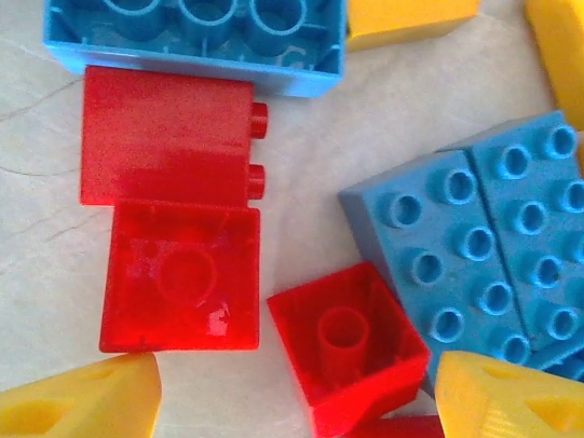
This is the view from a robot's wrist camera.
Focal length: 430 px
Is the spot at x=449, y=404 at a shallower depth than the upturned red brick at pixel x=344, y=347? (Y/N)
Y
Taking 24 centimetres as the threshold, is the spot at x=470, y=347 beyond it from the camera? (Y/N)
N
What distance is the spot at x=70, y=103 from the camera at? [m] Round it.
Roughly 0.11 metres from the viewpoint.
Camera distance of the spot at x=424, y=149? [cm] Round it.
The depth is 13 centimetres.
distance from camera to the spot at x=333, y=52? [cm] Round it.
That's 10 centimetres.
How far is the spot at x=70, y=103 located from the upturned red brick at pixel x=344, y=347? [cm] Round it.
roughly 9 centimetres
